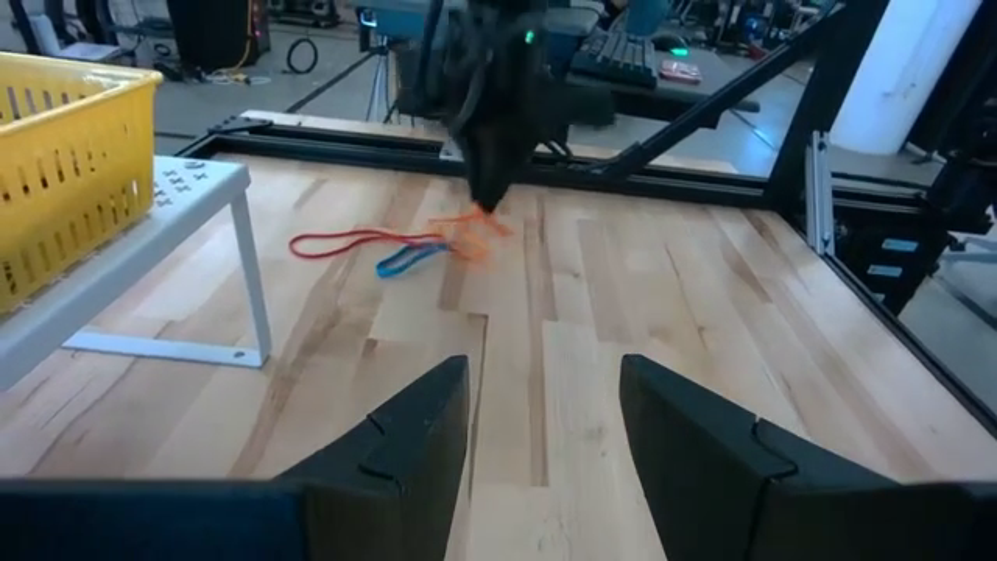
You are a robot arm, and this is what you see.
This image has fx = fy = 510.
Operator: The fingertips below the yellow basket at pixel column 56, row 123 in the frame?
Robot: Yes
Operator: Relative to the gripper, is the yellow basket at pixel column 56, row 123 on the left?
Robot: Yes
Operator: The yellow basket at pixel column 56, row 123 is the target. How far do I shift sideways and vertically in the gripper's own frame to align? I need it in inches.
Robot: Left: 6.0 in, then up: 1.9 in
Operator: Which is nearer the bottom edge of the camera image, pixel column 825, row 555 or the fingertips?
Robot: Pixel column 825, row 555
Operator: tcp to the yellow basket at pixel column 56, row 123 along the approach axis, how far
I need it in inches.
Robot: 2.7 in
